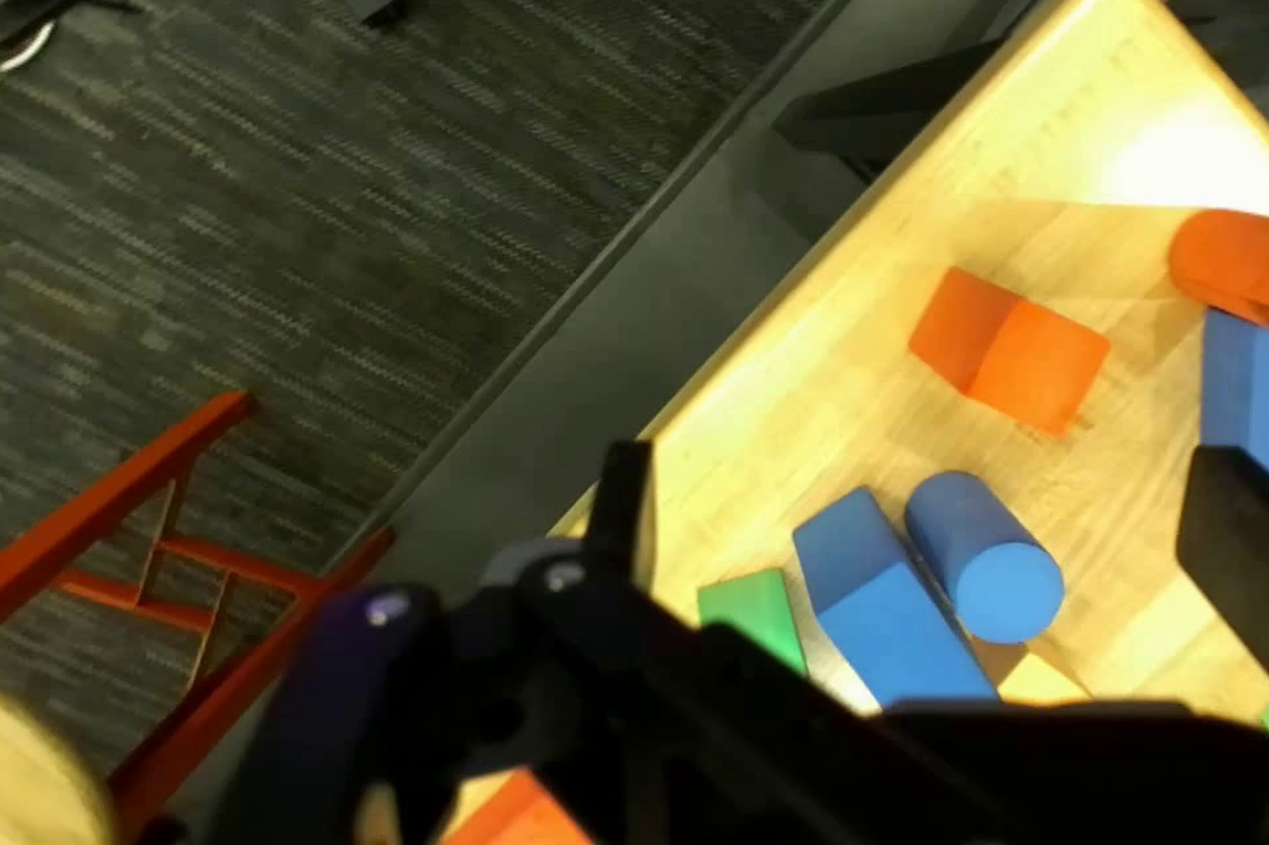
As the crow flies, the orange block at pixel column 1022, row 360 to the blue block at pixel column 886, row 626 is ten centimetres.
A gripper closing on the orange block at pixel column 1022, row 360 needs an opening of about four centimetres.
